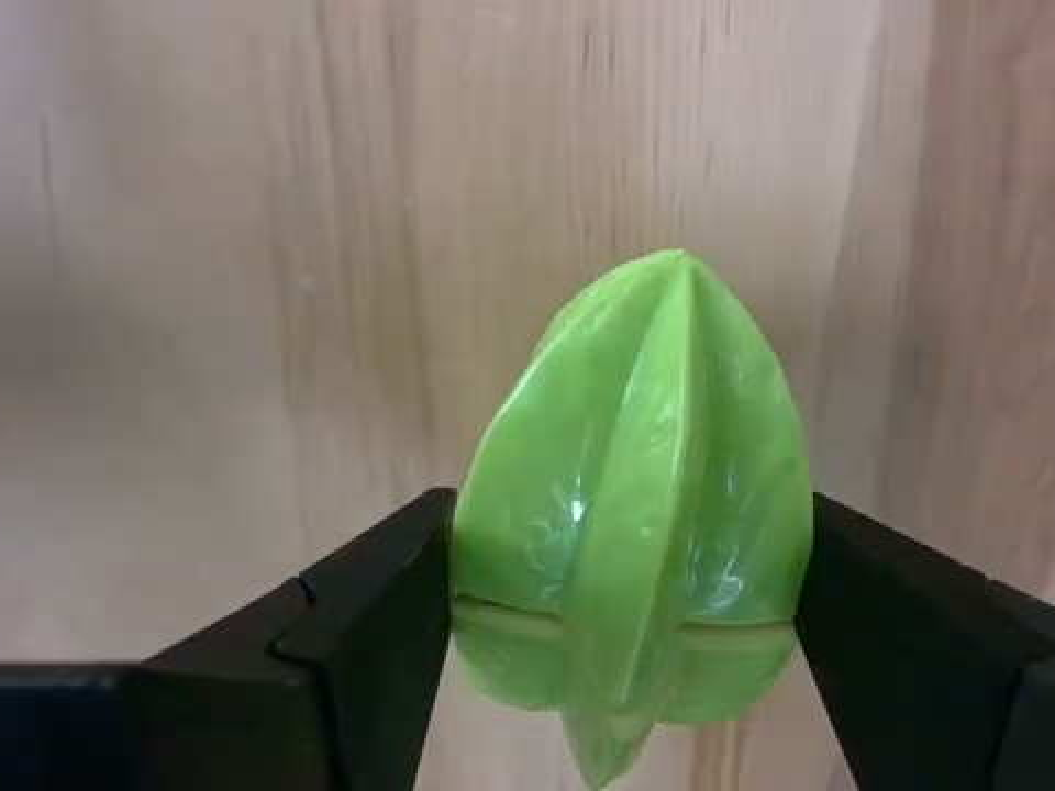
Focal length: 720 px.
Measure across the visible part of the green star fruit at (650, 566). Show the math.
Real size ~ 5.8 cm
Edge pixels: (535, 350), (731, 718)
Size in pixels = sqrt((731 - 535)**2 + (718 - 350)**2) = 417 px
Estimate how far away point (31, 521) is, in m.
0.124
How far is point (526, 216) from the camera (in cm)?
11.0
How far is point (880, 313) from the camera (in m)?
0.121
